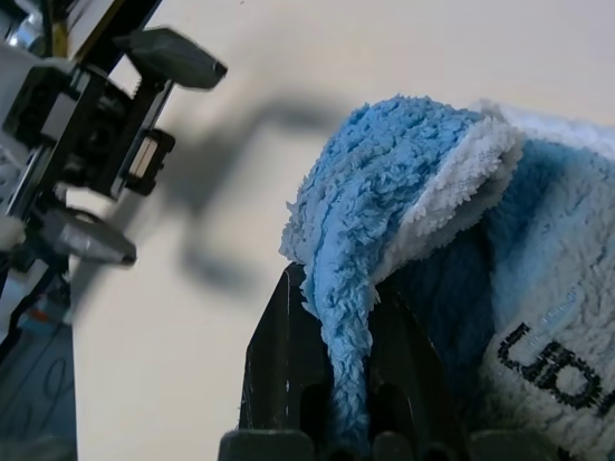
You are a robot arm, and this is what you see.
Camera distance of pixel (x=44, y=153), in cm?
Answer: The depth is 19.7 centimeters.
Camera distance of pixel (x=256, y=372), in cm?
Answer: The depth is 8.5 centimeters.
Camera distance of the rag @ (x=371, y=262), in cm?
Answer: The depth is 10.0 centimeters.
Camera distance of pixel (x=598, y=197), in cm?
Answer: The depth is 10.3 centimeters.
Camera distance of pixel (x=322, y=268), in cm?
Answer: The depth is 9.9 centimeters.
Camera distance of pixel (x=450, y=452), in cm?
Answer: The depth is 6.7 centimeters.
